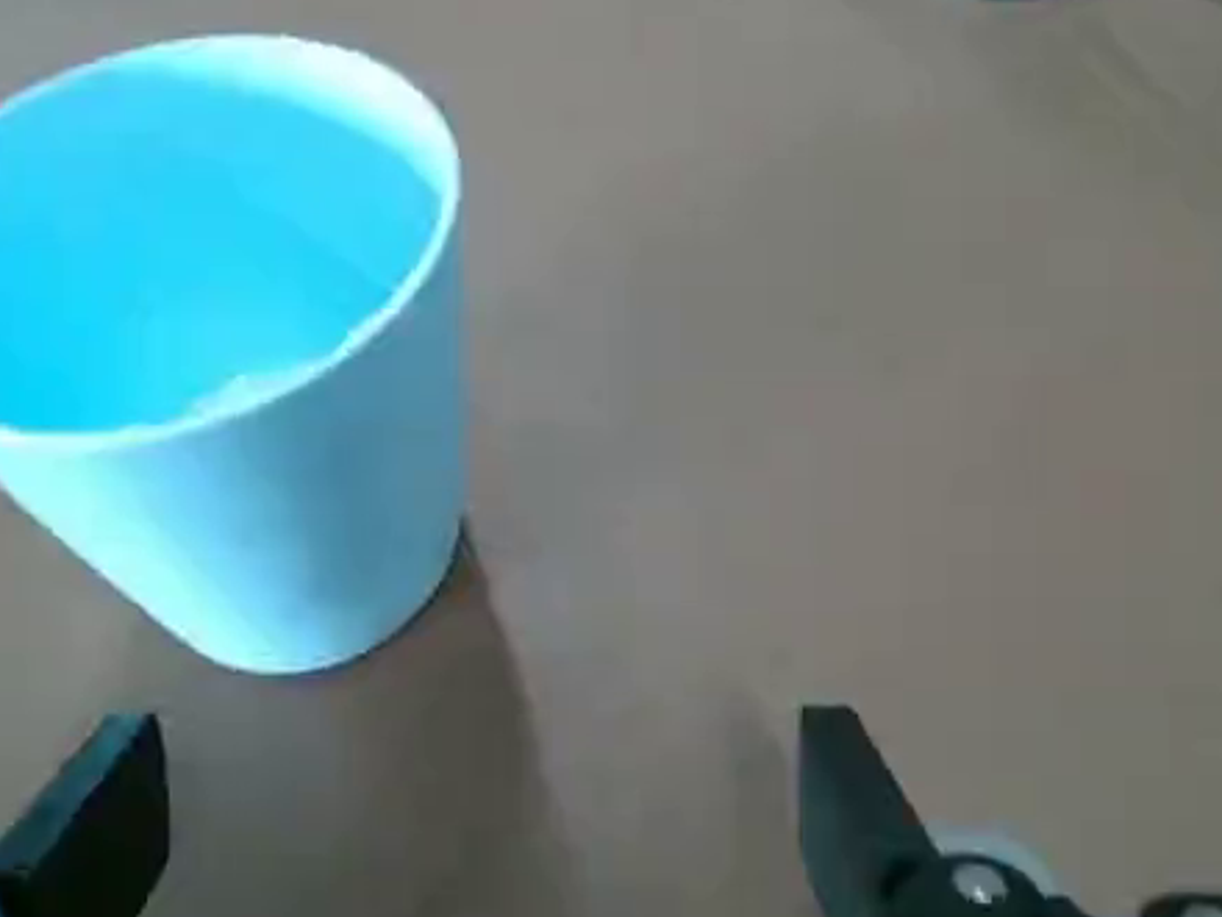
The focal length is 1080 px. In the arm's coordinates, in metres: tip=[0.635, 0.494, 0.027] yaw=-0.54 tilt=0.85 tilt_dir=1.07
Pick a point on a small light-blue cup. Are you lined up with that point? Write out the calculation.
Small light-blue cup: pixel (190, 365)
Spot straight below the gripper: (504, 772)
Gap right in the picture ≈ -0.056 m
Gap up in the picture ≈ 0.064 m
Picture right, in the arm's axes = (cos(yaw), sin(yaw)) = (cos(-0.54), sin(-0.54)) = (0.858, -0.514)
Picture up, in the arm's axes = (-sin(yaw), cos(yaw)) = (0.514, 0.858)
Move = gap right × picture right + gap up × picture up = -0.056 × (0.858, -0.514) + 0.064 × (0.514, 0.858) = (-0.015, 0.084) m
Goal = tip + move = (0.635, 0.494) + (-0.015, 0.084) = (0.620, 0.578) m
Length of the move = √((-0.015)² + 0.084²) = 0.085 m
Lined up (within 0.02 m)? 0.085 ≥ 0.02, so no
